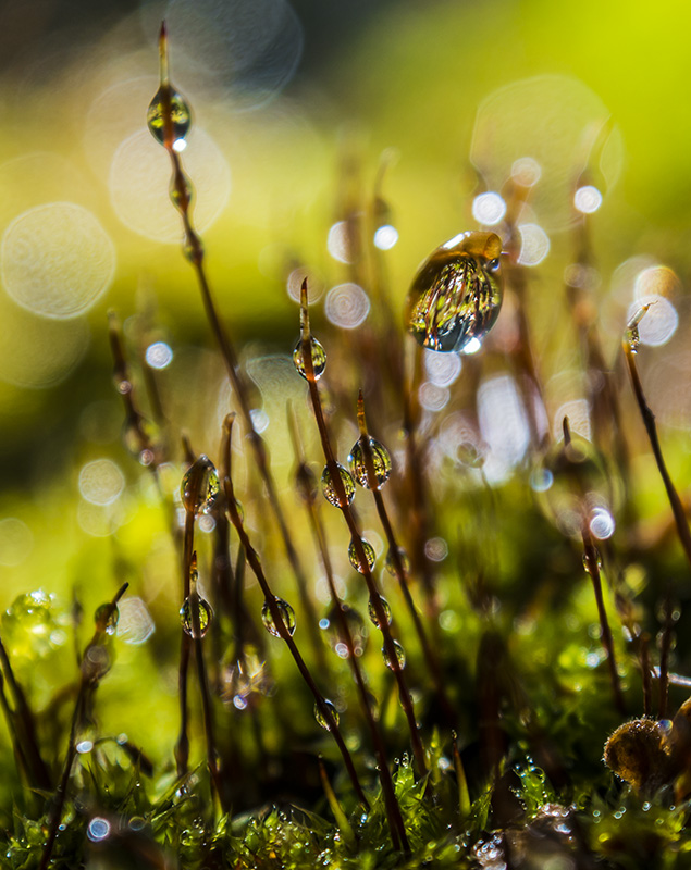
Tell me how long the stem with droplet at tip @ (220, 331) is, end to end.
approx. 19mm
